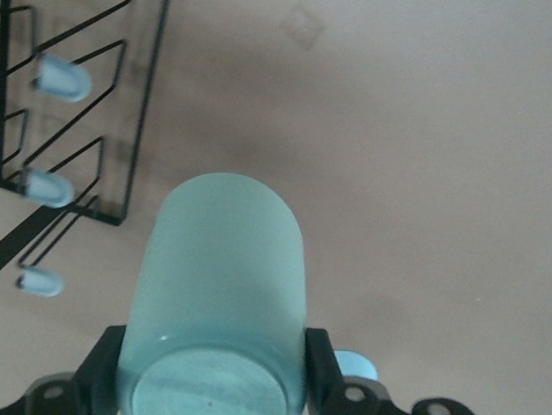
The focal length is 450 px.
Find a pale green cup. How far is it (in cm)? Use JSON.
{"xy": [212, 366], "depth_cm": 12.3}
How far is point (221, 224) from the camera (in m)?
0.165
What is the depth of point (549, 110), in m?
0.345
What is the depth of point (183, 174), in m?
0.410
